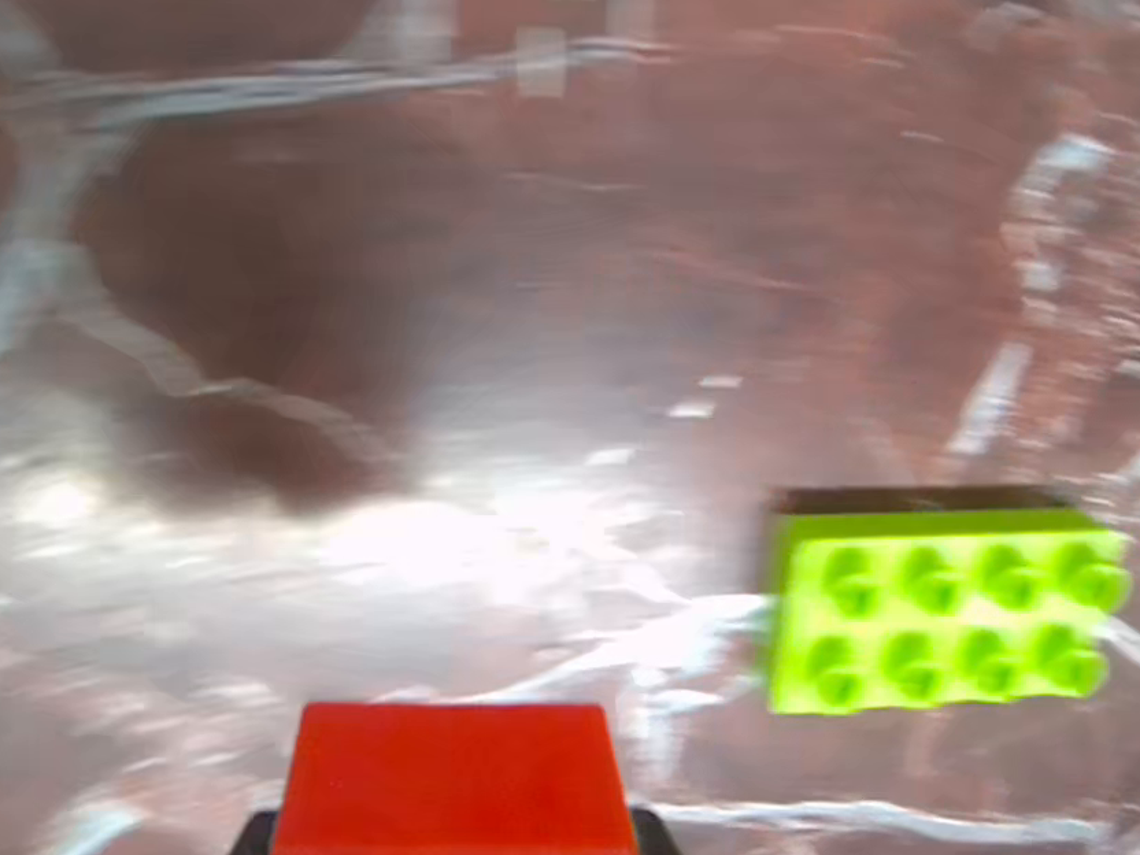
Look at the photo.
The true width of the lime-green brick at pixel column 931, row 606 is 34 mm.
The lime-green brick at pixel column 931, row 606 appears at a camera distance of 163 mm.
